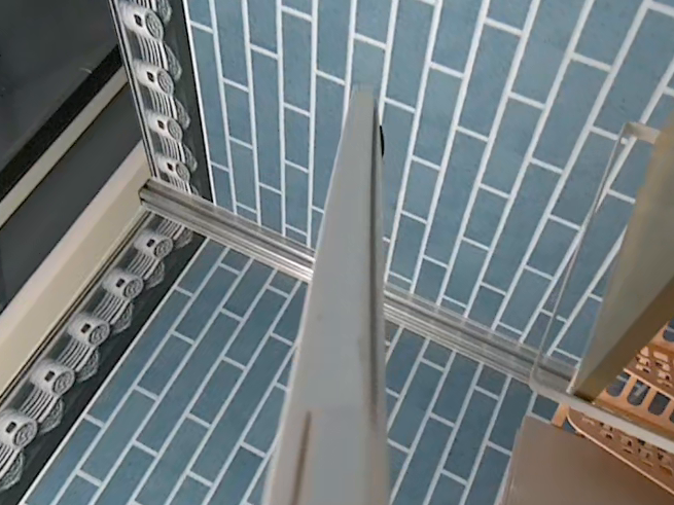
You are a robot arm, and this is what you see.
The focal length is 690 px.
The surface at (363, 353) or the surface at (235, 151): which one is farther away from the camera?

The surface at (235, 151) sits farther back.

checking depth order, the surface at (208, 218) or the surface at (196, 484) nearer the camera?

It looks like the surface at (196, 484) is nearer.

Taking depth into account, what's the distance between the surface at (196, 484) and the surface at (363, 353) in millimetres? A rough figure will do.

About 781mm, straight-line.

